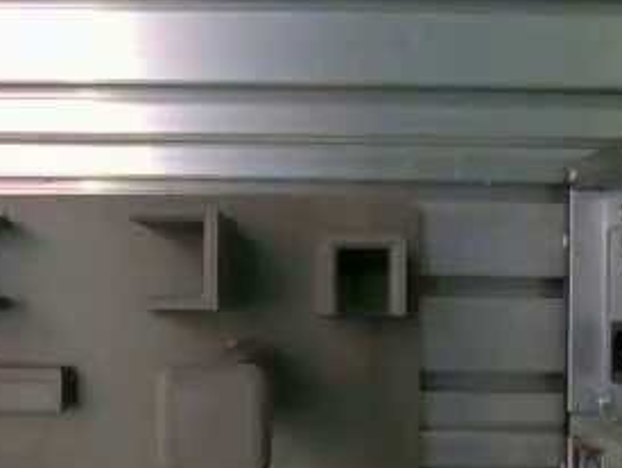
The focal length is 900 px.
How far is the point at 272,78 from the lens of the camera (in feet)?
1.25

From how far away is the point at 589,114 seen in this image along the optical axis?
1.240 feet

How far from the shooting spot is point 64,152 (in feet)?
1.25

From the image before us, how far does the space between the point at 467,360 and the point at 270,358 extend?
8.2 cm

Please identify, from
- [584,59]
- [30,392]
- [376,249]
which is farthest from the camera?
[584,59]

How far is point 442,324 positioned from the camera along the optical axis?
0.37m

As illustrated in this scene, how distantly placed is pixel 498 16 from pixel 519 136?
0.168 ft

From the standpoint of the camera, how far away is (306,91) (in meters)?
0.38

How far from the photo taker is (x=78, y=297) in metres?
0.37

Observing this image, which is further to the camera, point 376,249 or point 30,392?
point 30,392

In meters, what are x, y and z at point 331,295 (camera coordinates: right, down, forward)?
(0.007, 0.023, 0.328)

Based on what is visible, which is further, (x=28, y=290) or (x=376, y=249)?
(x=28, y=290)

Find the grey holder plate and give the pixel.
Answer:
(152, 410)

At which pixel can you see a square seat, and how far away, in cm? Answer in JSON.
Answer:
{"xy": [213, 419], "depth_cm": 22.6}

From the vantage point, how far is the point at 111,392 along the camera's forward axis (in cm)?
36.5

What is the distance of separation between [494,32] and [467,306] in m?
0.12

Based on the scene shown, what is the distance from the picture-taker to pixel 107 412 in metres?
0.36

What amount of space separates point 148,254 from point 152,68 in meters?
0.08

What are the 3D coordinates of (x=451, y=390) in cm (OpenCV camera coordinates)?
(5.9, 6.5, 37.1)
